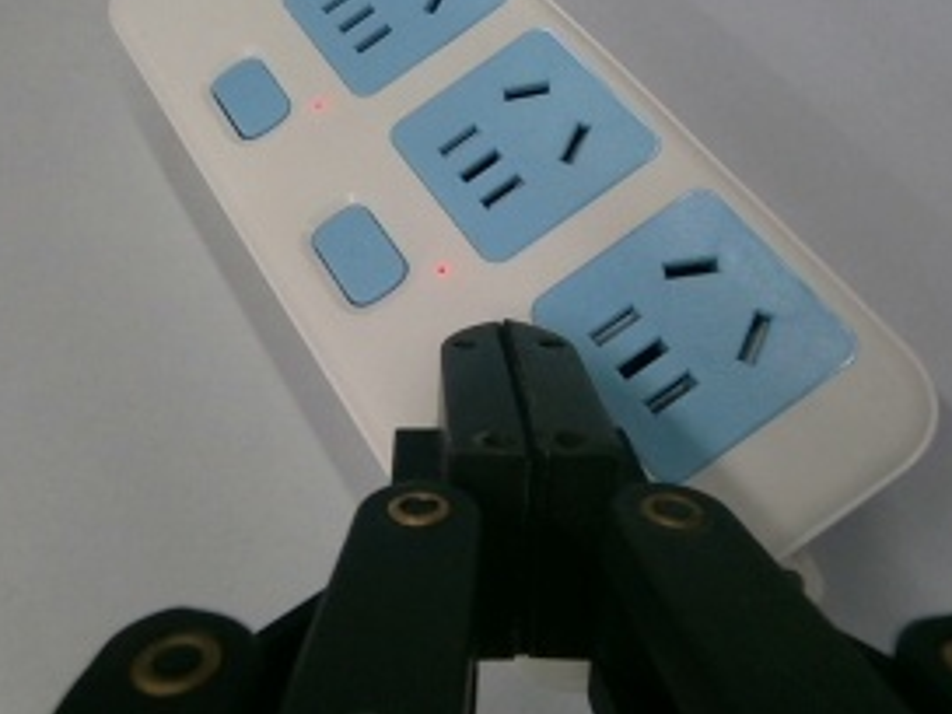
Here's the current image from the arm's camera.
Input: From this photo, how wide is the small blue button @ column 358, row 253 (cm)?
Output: Roughly 1.1 cm.
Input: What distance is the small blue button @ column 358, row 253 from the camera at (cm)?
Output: Roughly 12.7 cm.
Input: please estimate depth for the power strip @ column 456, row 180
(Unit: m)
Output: Roughly 0.127 m.
